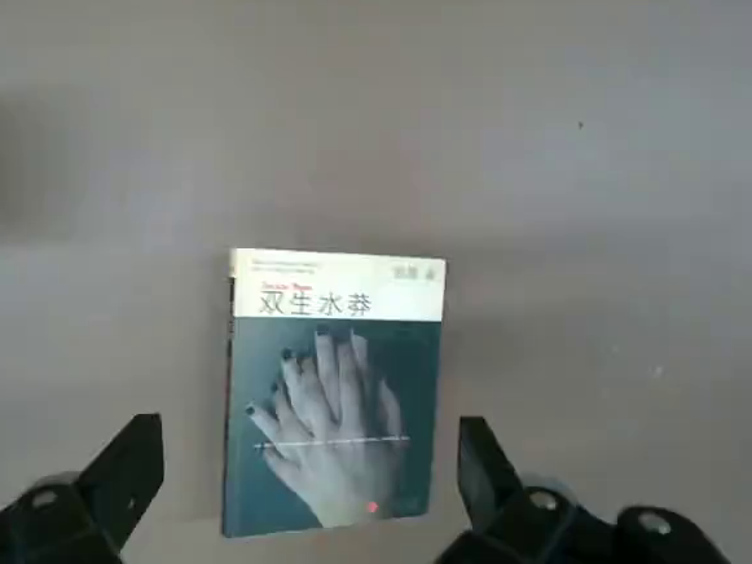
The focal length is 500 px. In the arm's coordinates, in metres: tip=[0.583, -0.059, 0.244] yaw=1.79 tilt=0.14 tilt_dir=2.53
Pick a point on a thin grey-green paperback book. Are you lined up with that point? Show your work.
Thin grey-green paperback book: at (334, 393)
Where the gripper would land: (303, 318)
Gap right in the picture ≈ 0.024 m
Gap up in the picture ≈ -0.060 m
Picture right, in the arm's axes = (cos(yaw), sin(yaw)) = (cos(1.79), sin(1.79)) = (-0.217, 0.976)
Picture up, in the arm's axes = (-sin(yaw), cos(yaw)) = (-0.976, -0.217)
Move = gap right × picture right + gap up × picture up = 0.024 × (-0.217, 0.976) + (-0.060) × (-0.976, -0.217) = (0.053, 0.036) m
New position = tip + move = (0.583, -0.059) + (0.053, 0.036) = (0.636, -0.023) m
Distance to move = √(0.053² + 0.036²) = 0.064 m
Lined up (within 0.02 m)? 0.064 ≥ 0.02, so no
